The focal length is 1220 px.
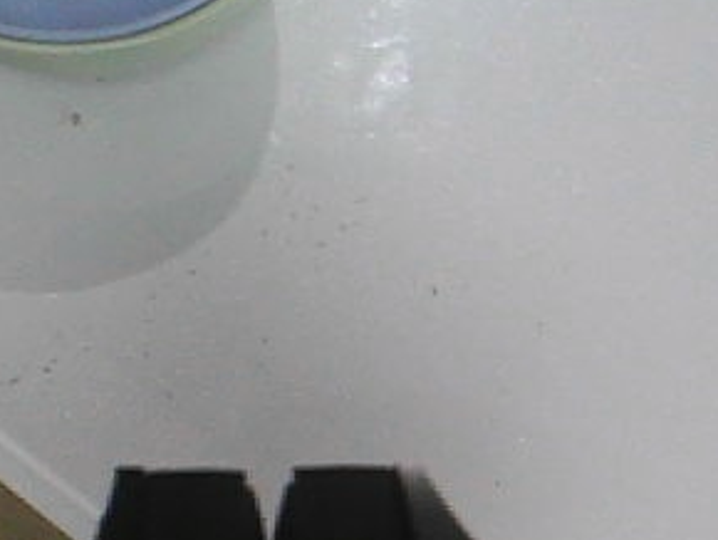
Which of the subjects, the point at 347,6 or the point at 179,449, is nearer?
the point at 179,449

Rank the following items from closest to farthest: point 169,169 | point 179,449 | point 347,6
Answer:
point 179,449 → point 169,169 → point 347,6

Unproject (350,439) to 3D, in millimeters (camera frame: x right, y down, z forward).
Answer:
(-3, 48, 349)

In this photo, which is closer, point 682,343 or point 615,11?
point 682,343

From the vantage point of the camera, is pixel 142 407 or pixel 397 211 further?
pixel 397 211

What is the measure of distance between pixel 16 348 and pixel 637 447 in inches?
7.09

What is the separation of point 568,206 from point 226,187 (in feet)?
0.344

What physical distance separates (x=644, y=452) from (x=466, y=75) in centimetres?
12.7

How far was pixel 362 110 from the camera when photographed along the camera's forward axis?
383 millimetres

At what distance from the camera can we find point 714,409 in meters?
0.367

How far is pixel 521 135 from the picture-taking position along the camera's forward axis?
0.387 meters

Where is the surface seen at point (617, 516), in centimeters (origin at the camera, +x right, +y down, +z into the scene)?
(7.2, 6.9, 35.3)

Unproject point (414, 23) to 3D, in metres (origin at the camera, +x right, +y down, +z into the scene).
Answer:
(0.018, -0.080, 0.395)

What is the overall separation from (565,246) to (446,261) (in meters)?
0.037

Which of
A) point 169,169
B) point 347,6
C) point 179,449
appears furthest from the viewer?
point 347,6

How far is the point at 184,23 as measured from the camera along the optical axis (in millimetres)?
313

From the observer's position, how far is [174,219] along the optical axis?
36.3 cm

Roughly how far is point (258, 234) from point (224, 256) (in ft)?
0.042

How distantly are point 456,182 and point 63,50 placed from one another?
0.132 m

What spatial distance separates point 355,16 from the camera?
0.393 m

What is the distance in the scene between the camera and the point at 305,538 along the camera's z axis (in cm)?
10.2

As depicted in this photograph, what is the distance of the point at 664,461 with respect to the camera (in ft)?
1.180

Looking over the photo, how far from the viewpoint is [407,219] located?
14.68 inches
